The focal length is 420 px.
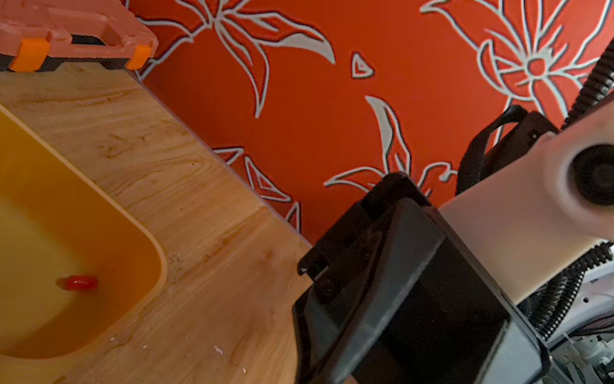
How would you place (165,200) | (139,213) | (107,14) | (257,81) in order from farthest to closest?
1. (257,81)
2. (107,14)
3. (165,200)
4. (139,213)

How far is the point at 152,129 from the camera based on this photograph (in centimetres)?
66.9

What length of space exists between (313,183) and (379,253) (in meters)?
0.652

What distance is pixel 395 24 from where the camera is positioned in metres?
0.680

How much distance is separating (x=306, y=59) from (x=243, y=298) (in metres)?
0.399

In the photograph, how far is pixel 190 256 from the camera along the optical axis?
0.529m

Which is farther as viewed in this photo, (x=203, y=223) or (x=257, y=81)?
(x=257, y=81)

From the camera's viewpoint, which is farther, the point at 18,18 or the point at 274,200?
the point at 274,200

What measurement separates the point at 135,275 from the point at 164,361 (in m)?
0.079

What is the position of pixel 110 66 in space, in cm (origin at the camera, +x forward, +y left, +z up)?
(70.5, 28.5, 17.2)

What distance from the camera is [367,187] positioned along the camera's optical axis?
76.8cm

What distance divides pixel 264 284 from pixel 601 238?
472 millimetres

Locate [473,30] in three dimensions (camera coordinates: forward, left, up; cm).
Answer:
(64.5, -26.6, 23.8)

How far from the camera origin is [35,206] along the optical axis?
42.2cm

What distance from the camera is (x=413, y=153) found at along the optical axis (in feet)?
2.376

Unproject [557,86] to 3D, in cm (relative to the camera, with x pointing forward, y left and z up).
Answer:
(62.6, -40.4, 16.0)

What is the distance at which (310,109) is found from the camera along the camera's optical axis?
759mm

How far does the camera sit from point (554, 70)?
0.621 meters

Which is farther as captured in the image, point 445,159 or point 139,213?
point 445,159

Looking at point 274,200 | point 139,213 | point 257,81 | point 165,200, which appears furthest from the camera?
point 274,200

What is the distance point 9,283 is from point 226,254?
238 mm

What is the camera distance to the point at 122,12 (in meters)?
0.731
